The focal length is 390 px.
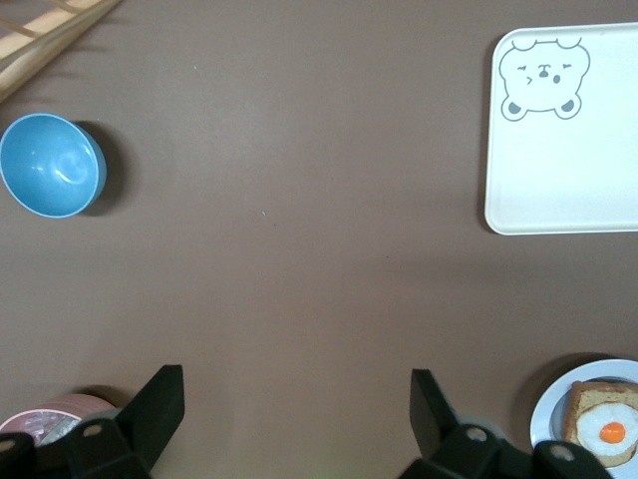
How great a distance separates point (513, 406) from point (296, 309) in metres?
0.379

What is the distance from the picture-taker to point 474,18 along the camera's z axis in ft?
1.626

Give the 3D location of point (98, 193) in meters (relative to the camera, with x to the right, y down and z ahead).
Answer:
(-0.306, -0.069, 0.524)

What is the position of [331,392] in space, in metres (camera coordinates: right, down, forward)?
(0.015, 0.238, 0.616)

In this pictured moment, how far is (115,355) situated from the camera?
61.6 cm

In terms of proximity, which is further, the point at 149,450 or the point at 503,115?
the point at 503,115

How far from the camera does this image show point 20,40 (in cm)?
48.0

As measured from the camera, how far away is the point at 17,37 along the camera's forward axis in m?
0.479

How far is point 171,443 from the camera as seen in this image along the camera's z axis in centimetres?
64.7

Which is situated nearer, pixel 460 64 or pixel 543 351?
pixel 460 64

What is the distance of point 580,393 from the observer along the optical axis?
551mm

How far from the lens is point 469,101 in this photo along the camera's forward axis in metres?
0.516

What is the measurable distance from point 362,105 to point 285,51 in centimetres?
12.4

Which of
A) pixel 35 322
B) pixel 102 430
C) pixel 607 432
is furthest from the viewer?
pixel 35 322

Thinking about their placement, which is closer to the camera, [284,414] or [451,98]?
[451,98]

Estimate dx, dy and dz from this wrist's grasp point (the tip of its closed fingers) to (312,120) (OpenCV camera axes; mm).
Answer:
(-3, -231, 365)

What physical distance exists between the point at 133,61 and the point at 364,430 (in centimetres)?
65.1

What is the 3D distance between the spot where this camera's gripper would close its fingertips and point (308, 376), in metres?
0.471

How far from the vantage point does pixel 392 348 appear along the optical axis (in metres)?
0.596

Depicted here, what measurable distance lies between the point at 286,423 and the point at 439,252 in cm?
36.9

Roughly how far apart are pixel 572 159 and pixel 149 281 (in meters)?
0.635

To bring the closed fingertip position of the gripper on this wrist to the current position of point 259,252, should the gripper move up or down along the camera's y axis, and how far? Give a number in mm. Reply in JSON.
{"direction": "up", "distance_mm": 49}

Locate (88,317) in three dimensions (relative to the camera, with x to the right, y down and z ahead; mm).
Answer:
(-369, 117, 604)

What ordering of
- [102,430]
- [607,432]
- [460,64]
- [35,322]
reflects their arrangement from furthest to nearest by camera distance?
[35,322]
[607,432]
[460,64]
[102,430]

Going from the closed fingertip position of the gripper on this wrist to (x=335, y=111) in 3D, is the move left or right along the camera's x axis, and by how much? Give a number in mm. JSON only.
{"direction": "right", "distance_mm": 28}

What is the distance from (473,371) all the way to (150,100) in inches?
24.49

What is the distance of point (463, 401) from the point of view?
0.611 m
